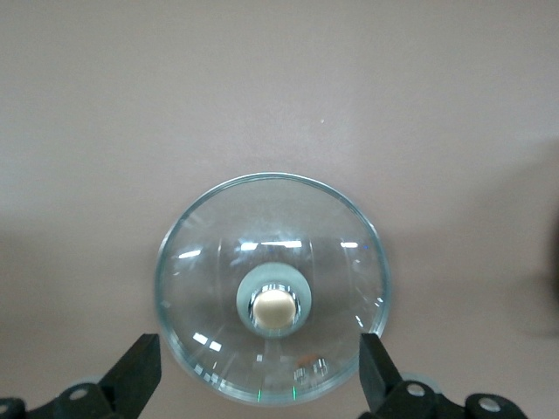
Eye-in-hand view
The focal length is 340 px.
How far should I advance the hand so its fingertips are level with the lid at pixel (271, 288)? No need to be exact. 0.14 meters in the pointing direction.
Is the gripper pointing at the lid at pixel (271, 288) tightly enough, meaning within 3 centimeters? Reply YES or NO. YES
